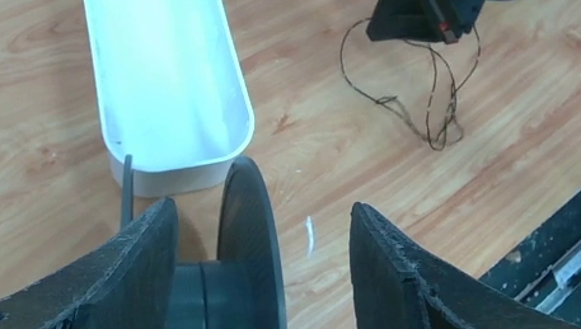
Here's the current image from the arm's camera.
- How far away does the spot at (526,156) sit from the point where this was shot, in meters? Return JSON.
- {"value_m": 0.534}
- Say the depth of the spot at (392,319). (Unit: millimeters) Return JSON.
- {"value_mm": 102}
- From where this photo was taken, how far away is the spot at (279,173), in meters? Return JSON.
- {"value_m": 0.462}
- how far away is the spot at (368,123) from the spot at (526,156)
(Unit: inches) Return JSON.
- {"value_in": 6.4}
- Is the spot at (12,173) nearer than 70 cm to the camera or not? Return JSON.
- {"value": true}
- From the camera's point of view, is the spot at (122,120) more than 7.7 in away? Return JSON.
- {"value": true}
